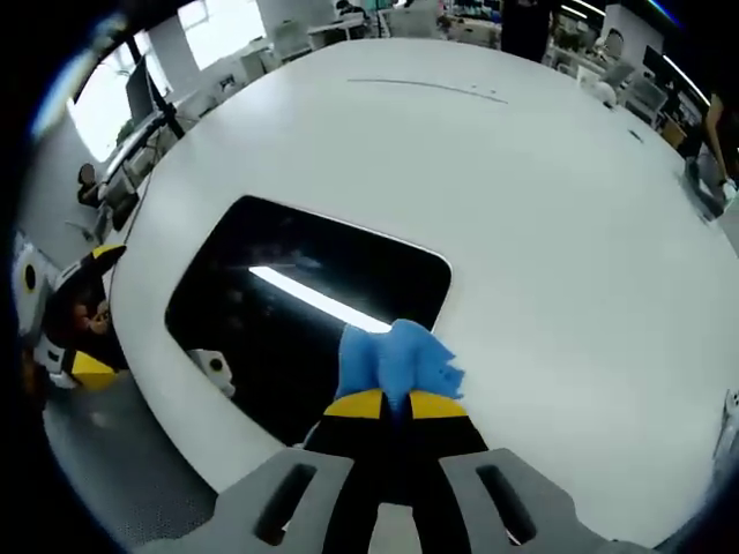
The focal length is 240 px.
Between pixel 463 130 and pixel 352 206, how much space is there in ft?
0.564

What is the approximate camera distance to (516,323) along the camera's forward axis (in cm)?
14.6

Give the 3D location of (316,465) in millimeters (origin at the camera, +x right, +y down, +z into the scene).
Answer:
(-20, 53, 54)

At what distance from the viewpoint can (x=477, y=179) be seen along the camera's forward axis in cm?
20.2

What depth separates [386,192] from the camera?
0.202 m

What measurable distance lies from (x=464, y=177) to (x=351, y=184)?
10.6 cm

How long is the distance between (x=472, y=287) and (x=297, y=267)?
0.127 metres

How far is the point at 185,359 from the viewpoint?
0.154 meters

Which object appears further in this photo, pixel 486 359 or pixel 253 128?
pixel 253 128

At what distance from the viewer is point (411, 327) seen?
12.1 centimetres

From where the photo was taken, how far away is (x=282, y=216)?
19.6 centimetres

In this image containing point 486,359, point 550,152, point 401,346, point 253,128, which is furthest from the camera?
point 253,128

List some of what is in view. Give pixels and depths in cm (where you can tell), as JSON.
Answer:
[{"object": "white table", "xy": [554, 208], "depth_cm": 18.3}, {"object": "blue cleaning cloth", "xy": [395, 361], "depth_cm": 10.9}, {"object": "dark rectangular mirror", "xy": [289, 313]}]

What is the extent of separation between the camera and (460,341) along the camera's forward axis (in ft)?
0.478

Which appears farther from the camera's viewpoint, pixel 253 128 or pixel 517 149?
pixel 253 128

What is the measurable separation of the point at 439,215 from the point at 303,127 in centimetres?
24.3

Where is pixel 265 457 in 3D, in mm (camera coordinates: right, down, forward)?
(-83, 122, 121)

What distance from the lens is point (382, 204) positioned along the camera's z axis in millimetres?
197
